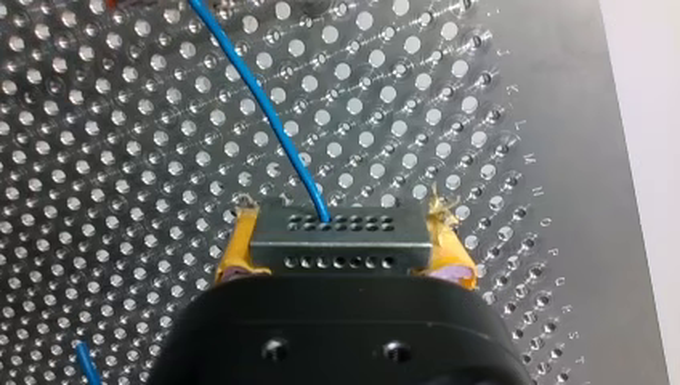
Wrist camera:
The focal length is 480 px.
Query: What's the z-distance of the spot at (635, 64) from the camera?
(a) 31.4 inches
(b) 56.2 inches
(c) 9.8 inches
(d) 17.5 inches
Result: (c) 9.8 inches
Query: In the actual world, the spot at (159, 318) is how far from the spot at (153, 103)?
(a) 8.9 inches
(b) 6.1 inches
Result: (b) 6.1 inches
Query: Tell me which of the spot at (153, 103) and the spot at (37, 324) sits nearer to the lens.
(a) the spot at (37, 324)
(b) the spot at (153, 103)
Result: (b) the spot at (153, 103)
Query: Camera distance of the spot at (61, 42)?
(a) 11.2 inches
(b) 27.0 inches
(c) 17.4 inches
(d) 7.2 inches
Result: (a) 11.2 inches
